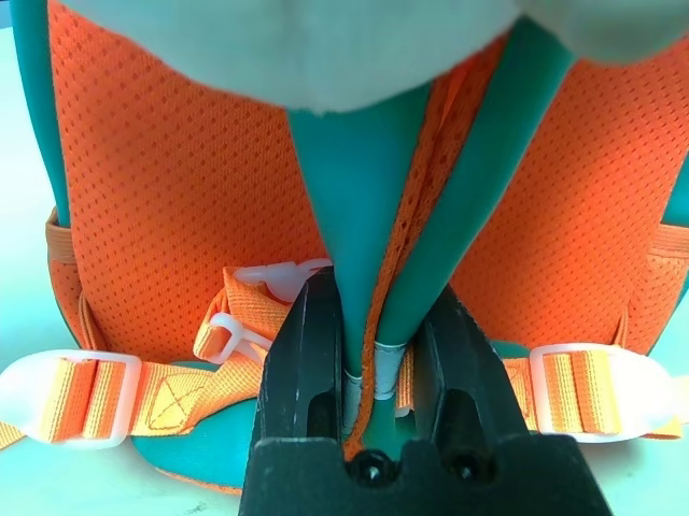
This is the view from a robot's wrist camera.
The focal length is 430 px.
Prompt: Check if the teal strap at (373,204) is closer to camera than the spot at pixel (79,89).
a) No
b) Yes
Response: b

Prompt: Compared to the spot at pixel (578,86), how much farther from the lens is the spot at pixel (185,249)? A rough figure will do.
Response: 1 inch

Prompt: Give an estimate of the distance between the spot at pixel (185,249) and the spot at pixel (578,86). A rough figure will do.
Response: 5 inches

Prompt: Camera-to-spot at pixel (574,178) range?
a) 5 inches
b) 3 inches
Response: a

